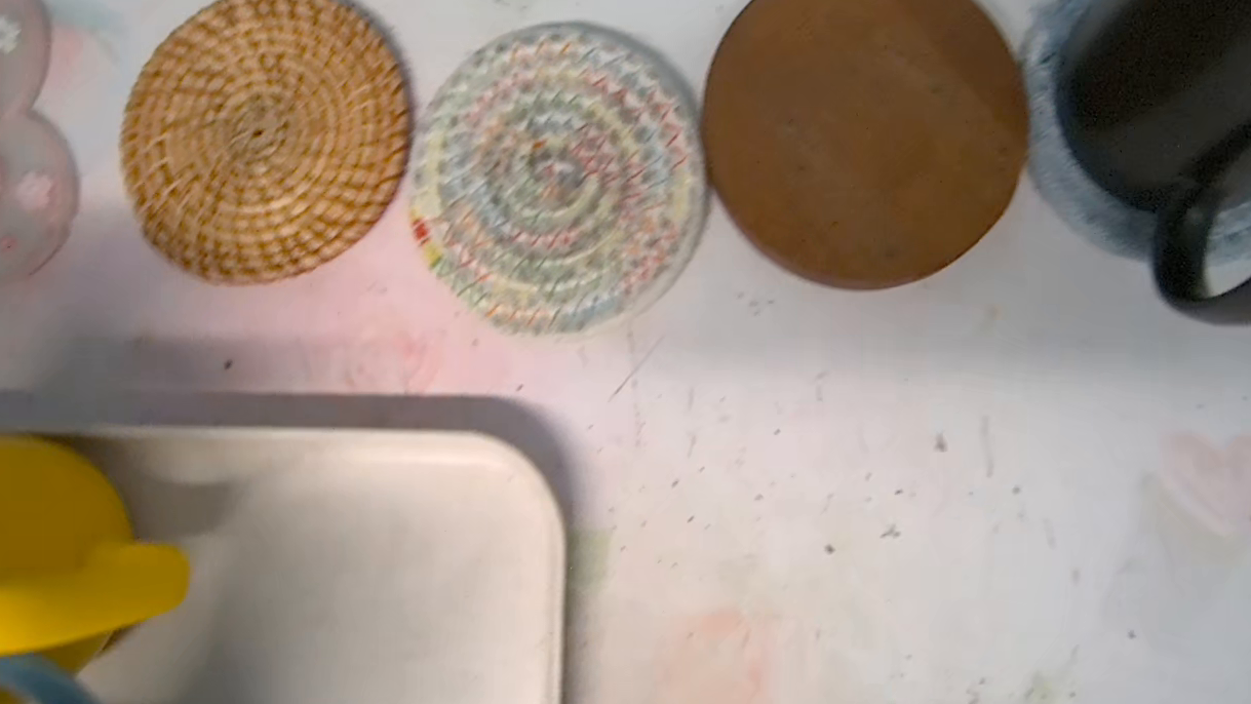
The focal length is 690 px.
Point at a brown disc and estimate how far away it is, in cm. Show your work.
Location: (867, 104)
Edge pixels: (747, 6), (980, 239)
Size in the image = sqrt((980 - 747)^2 + (239 - 6)^2) = 330 px
Physical size ≈ 11.2 cm
Depth = focal length * physical size / size in the image = 690 * 11.2 / 330 = 23.4 cm
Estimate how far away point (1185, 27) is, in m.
0.178
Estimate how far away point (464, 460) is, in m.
0.239
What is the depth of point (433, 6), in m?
0.266
